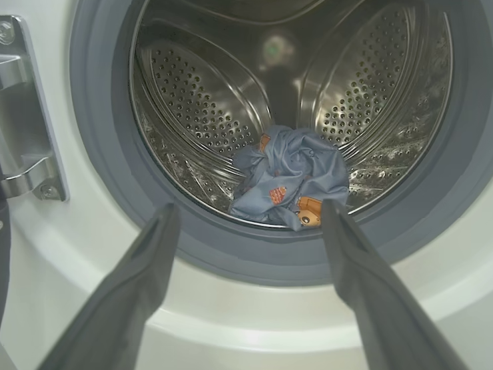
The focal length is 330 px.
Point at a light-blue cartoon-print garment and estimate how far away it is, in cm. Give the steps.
Pixel: (293, 168)
Endpoints: (242, 172), (347, 185)
Size in the image = sqrt((347 - 242)^2 + (185 - 172)^2) = 106 px
True size ≈ 13.1 cm
Distance from the camera = focal length * true size / size in the image = 330 * 13.1 / 106 = 40.8 cm
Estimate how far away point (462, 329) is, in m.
0.334
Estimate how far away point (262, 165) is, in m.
0.391
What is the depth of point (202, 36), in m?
0.551
